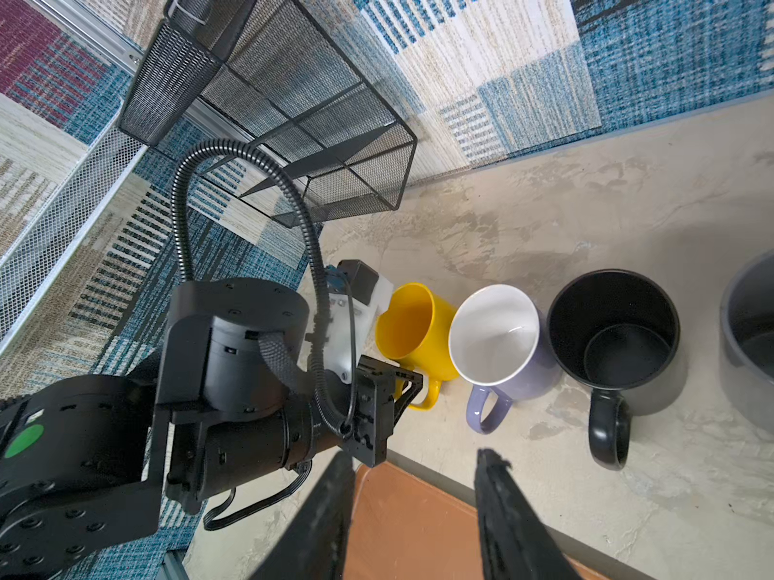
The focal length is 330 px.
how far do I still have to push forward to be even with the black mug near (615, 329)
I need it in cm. about 18.8 cm
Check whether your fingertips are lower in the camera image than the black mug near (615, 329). yes
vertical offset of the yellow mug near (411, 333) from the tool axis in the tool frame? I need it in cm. 13.2 cm down
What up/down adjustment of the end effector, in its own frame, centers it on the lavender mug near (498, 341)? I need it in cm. 13.0 cm down
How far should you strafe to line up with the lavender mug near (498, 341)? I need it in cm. 9.8 cm right
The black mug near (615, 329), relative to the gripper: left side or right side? right
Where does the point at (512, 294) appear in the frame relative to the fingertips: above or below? above
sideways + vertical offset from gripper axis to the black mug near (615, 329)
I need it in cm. 18.8 cm right, 8.1 cm down
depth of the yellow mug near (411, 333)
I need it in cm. about 38.4 cm
